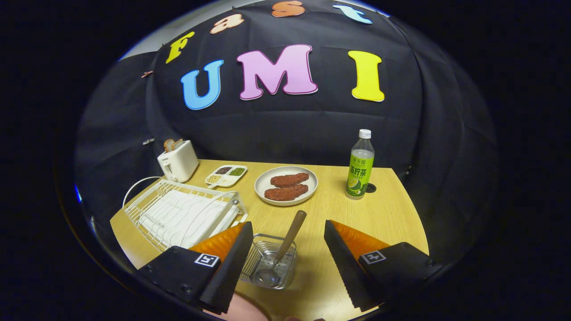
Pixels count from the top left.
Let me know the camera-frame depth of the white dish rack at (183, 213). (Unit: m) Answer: 0.350 m
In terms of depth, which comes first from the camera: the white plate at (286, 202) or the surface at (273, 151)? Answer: the white plate at (286, 202)
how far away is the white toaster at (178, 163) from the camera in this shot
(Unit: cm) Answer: 48.1 cm
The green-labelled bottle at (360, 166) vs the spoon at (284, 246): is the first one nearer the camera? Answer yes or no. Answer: no
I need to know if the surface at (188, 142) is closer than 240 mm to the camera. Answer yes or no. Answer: no
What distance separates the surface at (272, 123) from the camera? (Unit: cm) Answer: 60.8 cm
